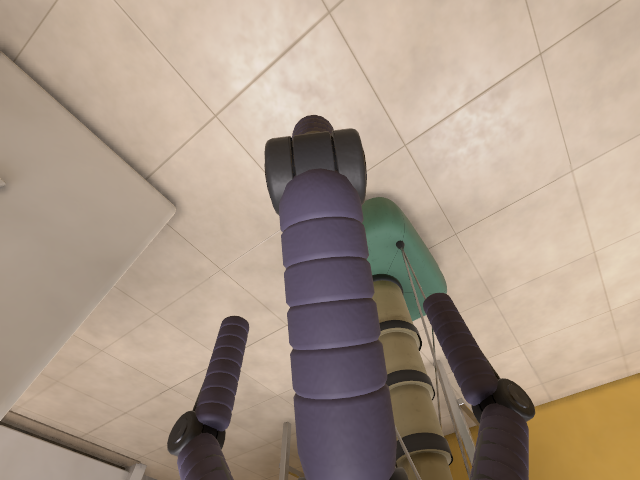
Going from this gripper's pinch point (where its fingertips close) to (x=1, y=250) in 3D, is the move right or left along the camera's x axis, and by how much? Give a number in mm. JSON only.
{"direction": "left", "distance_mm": 648}

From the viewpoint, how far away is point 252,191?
43.31 inches

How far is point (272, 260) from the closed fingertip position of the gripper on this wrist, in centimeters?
116.3

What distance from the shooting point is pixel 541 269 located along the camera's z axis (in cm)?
132.8

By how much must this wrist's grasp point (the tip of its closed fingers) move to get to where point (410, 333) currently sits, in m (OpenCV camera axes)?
(0.262, 0.263, 0.741)

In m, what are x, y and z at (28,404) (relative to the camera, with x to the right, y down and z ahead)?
(-1.809, 1.021, 1.840)

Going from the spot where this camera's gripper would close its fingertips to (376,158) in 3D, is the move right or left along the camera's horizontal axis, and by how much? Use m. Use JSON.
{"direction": "right", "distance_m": 0.194}

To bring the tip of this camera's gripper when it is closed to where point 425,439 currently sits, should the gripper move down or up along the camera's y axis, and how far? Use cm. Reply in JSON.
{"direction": "down", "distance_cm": 41.4}

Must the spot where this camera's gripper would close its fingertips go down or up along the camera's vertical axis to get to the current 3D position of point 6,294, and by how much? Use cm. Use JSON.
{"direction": "down", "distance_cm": 9.3}

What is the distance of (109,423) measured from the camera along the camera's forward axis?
1981 mm

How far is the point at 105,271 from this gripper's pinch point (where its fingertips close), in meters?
0.835

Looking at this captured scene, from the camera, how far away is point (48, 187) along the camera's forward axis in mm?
747

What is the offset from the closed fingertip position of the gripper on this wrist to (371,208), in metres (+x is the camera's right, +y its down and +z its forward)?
(0.176, -0.122, 0.904)

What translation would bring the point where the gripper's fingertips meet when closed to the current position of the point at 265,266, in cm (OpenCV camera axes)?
(-24.1, 10.3, 115.8)

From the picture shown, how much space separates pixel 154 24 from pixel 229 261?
82.7 centimetres

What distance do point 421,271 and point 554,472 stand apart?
169.7 cm

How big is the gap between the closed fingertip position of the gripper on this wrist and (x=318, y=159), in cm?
8.9

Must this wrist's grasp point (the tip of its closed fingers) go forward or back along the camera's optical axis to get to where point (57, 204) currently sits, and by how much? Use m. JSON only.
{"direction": "forward", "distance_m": 0.611}

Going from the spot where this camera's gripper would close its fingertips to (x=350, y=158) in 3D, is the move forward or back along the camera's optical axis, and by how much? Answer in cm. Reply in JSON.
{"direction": "back", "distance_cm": 8.6}

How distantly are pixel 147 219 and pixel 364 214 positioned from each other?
0.718 metres
